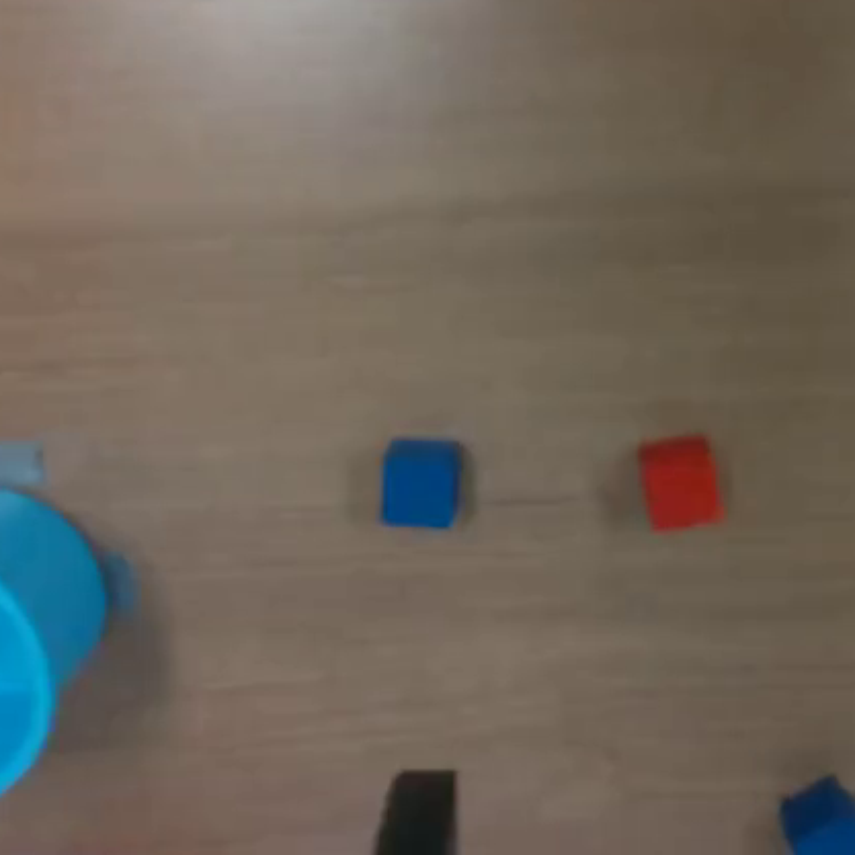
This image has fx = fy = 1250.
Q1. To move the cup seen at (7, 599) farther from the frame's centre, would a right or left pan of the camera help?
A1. Right.

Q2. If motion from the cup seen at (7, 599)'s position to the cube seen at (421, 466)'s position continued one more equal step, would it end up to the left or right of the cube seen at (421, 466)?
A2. Right.

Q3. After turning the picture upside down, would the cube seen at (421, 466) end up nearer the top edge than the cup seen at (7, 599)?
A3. No.

